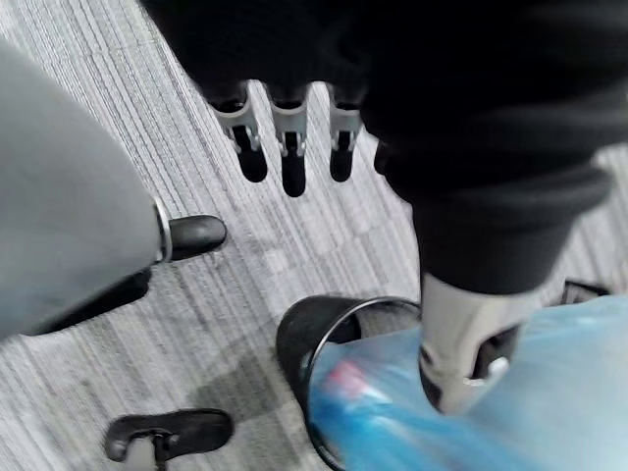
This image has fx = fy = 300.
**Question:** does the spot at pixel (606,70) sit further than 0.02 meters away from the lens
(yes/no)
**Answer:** Yes.

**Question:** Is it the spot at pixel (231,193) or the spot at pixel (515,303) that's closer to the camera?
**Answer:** Pretty sure it's the spot at pixel (515,303).

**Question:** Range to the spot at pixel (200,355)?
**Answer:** It's roughly 0.510 meters from the lens.

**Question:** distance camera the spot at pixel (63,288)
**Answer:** 0.125 meters.

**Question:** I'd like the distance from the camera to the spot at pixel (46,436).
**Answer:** 0.445 meters, roughly.

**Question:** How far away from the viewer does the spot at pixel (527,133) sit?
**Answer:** 0.042 meters.

